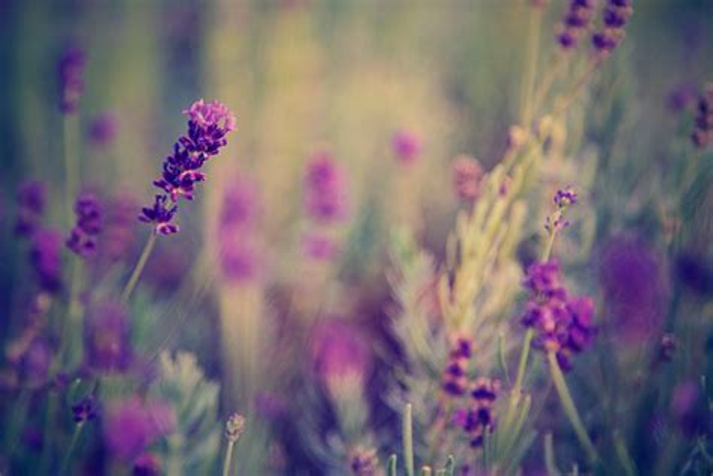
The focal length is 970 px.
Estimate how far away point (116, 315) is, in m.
0.368
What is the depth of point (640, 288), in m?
0.368
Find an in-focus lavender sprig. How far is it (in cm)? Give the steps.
Location: (188, 161)
Opposite edges: (155, 231), (218, 103)
Span in pixels = √((218 − 155)² + (231 − 103)²) = 143 px
Physical span ≈ 4.6 cm
Distance from the camera = focal length × physical span / span in pixels = 970 × 4.6 / 143 = 31.2 cm
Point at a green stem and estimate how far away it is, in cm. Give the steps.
Location: (570, 407)
Opposite edges: (548, 353), (594, 461)
Span in pixels = √((594 − 548)² + (461 − 353)²) = 117 px
Physical span ≈ 3.8 cm
Distance from the camera = focal length × physical span / span in pixels = 970 × 3.8 / 117 = 31.5 cm
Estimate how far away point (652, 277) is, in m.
0.372
